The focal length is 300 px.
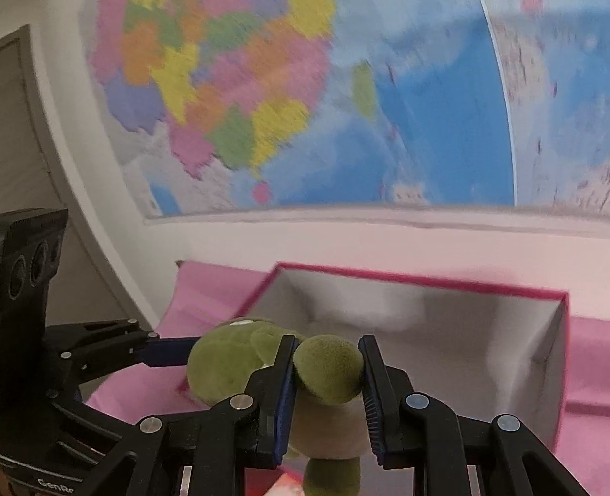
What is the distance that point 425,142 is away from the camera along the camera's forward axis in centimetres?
20.8

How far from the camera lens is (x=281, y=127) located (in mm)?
286

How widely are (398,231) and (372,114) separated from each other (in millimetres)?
110

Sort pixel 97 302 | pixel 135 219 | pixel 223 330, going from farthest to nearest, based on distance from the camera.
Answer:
pixel 97 302
pixel 135 219
pixel 223 330

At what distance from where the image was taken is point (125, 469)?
5.0 cm

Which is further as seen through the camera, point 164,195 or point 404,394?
point 164,195

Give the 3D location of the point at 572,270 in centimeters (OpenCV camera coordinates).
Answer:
(21.6, 1.5, 17.4)

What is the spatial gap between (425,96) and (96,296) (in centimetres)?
149.4

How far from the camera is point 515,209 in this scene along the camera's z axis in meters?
0.188

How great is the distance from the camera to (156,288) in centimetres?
103.7

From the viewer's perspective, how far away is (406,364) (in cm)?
27.0

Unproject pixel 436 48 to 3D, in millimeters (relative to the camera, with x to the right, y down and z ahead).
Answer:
(86, -139, 161)

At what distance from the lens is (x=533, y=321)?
0.596 ft

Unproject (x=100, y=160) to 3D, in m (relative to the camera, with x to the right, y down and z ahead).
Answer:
(-0.615, -0.269, 0.732)

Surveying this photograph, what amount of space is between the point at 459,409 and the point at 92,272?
1.483 m

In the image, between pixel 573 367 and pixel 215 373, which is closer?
pixel 215 373

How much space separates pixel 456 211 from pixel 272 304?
20.9 cm

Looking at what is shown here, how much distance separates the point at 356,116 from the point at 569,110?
0.166 metres

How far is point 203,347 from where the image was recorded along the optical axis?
153 mm

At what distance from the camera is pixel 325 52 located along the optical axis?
0.211m

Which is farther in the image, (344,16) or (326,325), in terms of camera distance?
(326,325)

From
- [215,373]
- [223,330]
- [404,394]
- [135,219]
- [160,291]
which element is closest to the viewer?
[404,394]

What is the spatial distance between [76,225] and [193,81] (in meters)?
1.202
